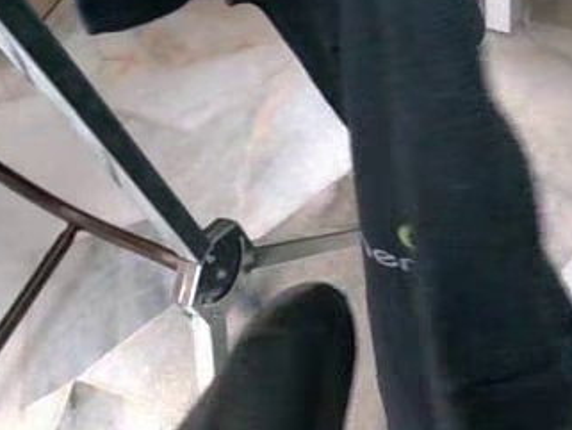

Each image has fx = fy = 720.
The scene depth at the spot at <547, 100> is 36 in.
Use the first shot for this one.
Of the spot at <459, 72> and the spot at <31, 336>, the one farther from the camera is the spot at <31, 336>.
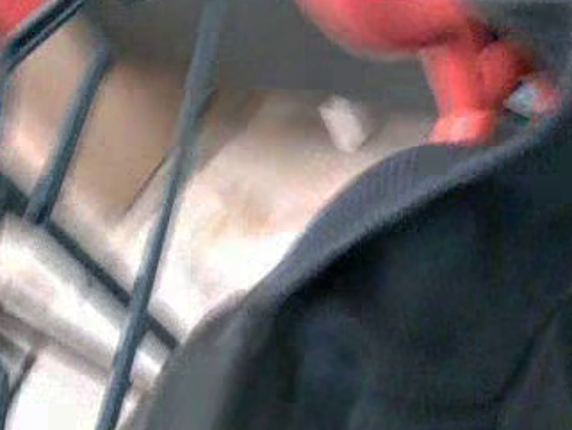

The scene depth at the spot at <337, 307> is 4 in.
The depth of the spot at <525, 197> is 4 in.
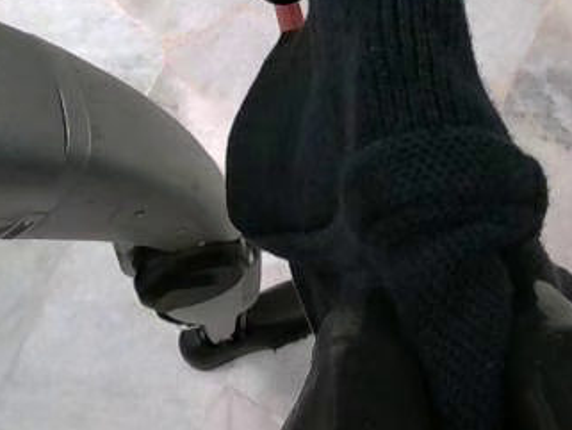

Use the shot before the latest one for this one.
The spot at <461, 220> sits 4 in from the camera.
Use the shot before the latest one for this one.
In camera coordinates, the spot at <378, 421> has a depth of 4 in.
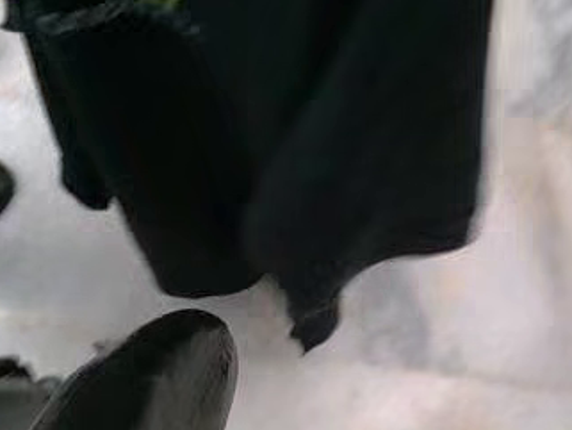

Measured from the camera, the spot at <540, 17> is 34 in away.
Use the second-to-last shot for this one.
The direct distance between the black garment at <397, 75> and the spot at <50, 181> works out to 11 in.
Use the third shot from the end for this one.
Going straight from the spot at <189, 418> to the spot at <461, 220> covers 2 in.
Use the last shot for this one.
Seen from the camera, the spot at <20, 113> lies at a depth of 31 in.
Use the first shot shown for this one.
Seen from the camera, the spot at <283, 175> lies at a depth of 38 in.
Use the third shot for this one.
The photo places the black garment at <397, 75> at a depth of 3 in.
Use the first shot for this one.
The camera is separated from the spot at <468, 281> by 3 in.
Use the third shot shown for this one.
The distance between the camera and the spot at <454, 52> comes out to 3 in.
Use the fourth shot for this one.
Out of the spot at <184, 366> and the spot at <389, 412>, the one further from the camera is the spot at <389, 412>.
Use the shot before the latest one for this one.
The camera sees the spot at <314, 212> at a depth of 5 in.
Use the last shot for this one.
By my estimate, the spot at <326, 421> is 29 in from the camera.
